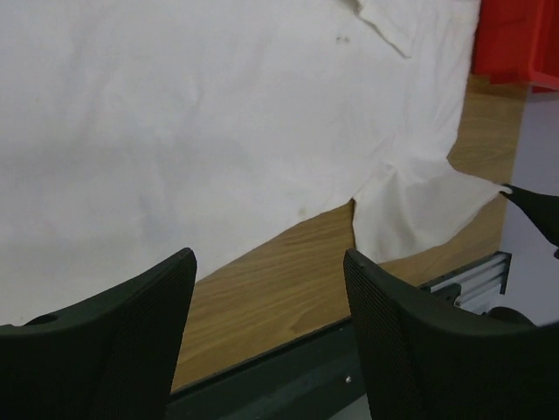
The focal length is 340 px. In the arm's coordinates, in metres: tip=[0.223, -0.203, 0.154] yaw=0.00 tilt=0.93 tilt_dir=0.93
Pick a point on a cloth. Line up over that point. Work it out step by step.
Cloth: pixel (168, 126)
Where the gripper would land: (160, 214)
Offset right in the image ≈ 0.008 m
Offset up in the image ≈ 0.063 m
Image right, in the arm's axes = (cos(yaw), sin(yaw)) = (cos(0.00), sin(0.00)) = (1.000, 0.000)
Image up, in the arm's axes = (-sin(yaw), cos(yaw)) = (0.000, 1.000)
Move = offset right * image right + offset up * image up = 0.008 * (1.000, 0.000) + 0.063 * (0.000, 1.000) = (0.008, 0.063) m
New position = tip + move = (0.223, -0.203) + (0.008, 0.063) = (0.231, -0.140) m
Distance to move = sqrt(0.008^2 + 0.063^2) = 0.064 m
Lined up before moving (within 0.02 m)? 0.064 >= 0.02, so no
